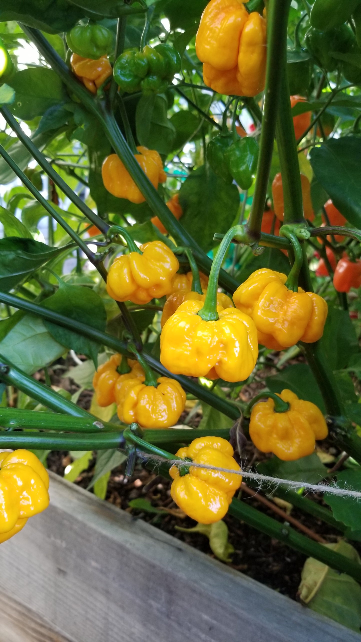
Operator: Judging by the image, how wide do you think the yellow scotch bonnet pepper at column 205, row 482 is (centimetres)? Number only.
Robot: 3.8
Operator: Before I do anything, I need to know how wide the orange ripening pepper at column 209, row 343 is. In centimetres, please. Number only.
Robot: 4.5
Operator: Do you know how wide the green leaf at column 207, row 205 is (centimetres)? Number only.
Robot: 4.2
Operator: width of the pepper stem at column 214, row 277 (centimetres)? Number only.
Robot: 0.4
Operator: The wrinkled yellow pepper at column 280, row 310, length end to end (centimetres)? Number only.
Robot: 4.9
